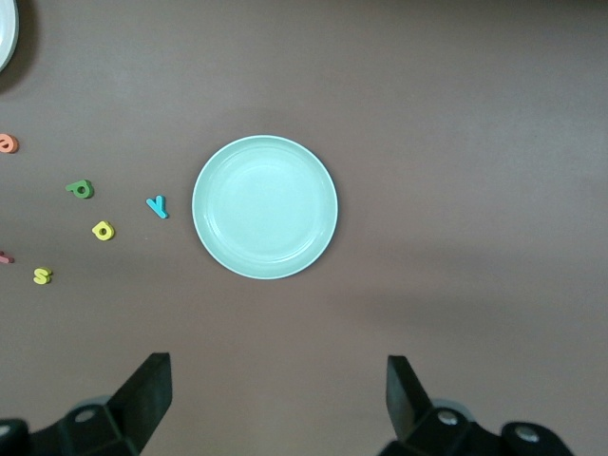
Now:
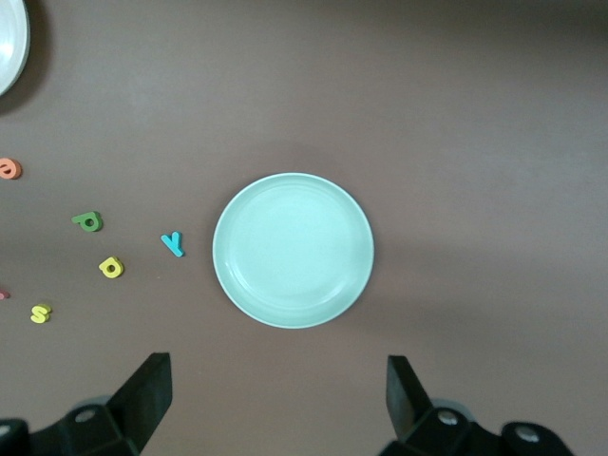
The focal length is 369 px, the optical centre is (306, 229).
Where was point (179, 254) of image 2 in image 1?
[163, 216]
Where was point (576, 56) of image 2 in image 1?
[517, 17]
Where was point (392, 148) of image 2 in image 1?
[352, 110]
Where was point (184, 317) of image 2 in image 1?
[171, 275]
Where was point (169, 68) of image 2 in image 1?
[146, 45]
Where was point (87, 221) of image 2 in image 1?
[80, 189]
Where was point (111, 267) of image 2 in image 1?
[103, 230]
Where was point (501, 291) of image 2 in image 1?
[460, 240]
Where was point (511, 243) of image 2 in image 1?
[467, 195]
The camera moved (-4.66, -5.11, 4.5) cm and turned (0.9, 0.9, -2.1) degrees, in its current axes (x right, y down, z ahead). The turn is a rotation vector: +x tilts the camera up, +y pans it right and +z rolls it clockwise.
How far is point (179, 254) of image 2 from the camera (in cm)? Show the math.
Same point in image 1: (163, 216)
Lens distortion: small
Corrected for the turn = (163, 216) rotated by (-0.9, -0.9, 2.1) degrees = (157, 216)
Disparity in y = 216 - 254 = -38 px
Pixels from centre = 216 - 229 = -13 px
Depth = (focal length * move down - pixels from centre * move ahead) / disparity = (369 * (-5.11) - (-13) * 4.5) / (-38) = (-1885.59 - (-58.5)) / (-38) = -1827.09 / (-38) = 48.1 cm
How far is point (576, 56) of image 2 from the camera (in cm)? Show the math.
Same point in image 1: (517, 17)
Lens distortion: small
Corrected for the turn = (517, 17) rotated by (-0.9, -0.9, 2.1) degrees = (515, 34)
Disparity in x = 515 - 576 = -61 px
Pixels from centre = 515 - 306 = 209 px
Depth = (focal length * move right - pixels from centre * move ahead) / disparity = (369 * (-4.66) - 209 * 4.5) / (-61) = (-1719.54 - 940.5) / (-61) = -2660.04 / (-61) = 43.6 cm
